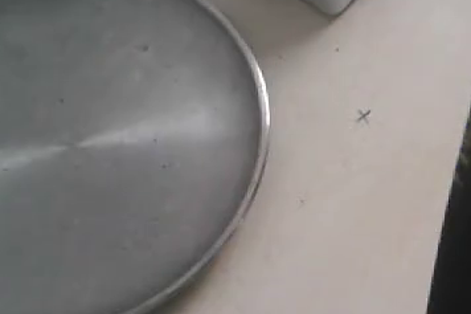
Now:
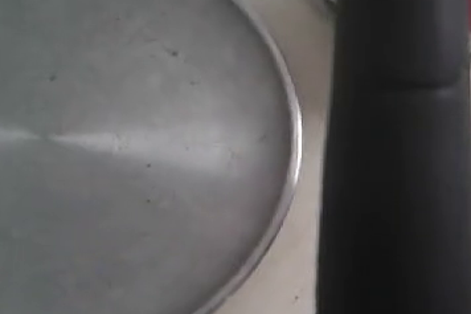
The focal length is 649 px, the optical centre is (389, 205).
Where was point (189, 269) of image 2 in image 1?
[211, 205]
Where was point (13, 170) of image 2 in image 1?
[59, 176]
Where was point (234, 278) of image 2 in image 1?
[245, 198]
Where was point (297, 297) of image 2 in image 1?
[301, 201]
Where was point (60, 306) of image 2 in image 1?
[127, 261]
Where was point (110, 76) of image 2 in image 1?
[103, 82]
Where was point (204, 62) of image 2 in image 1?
[170, 46]
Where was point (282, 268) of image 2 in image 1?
[283, 183]
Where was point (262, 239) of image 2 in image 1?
[256, 163]
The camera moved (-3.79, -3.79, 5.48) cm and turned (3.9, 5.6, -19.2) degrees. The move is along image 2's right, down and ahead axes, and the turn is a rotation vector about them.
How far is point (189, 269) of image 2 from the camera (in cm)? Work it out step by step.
Same point in image 1: (211, 205)
Lens distortion: small
With the camera's turn undone = (211, 205) rotated by (-3.9, -5.6, 19.2) degrees = (145, 178)
Disparity in y = 178 - 269 = -91 px
Pixels from centre = 178 - 205 = -27 px
Depth = (focal length * move down - pixels from centre * move ahead) / disparity = (649 * (-3.79) - (-27) * 5.48) / (-91) = (-2459.71 - (-147.96)) / (-91) = -2311.75 / (-91) = 25.4 cm
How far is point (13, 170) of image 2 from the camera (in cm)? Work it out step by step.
Same point in image 1: (59, 176)
Lens distortion: too large to triangulate
Depth by eye: about 25.7 cm
